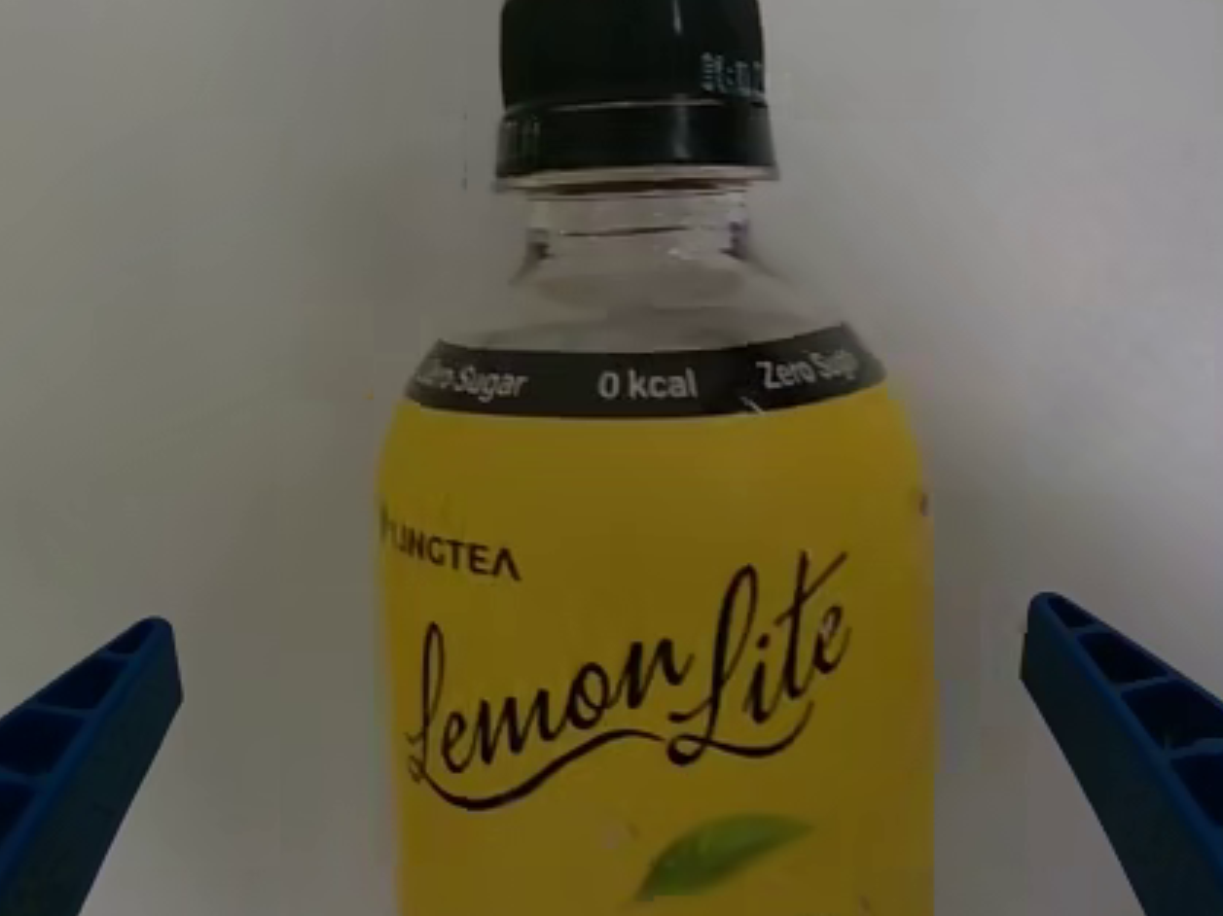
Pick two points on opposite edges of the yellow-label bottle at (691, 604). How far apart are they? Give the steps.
Actual size ≈ 6.0 cm
Edge pixels: (379, 612), (931, 598)
Size in the image = sqrt((931 - 379)^2 + (612 - 598)^2) = 552 px
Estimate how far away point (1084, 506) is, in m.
0.162
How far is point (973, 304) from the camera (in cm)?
16.2
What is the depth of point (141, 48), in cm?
17.8
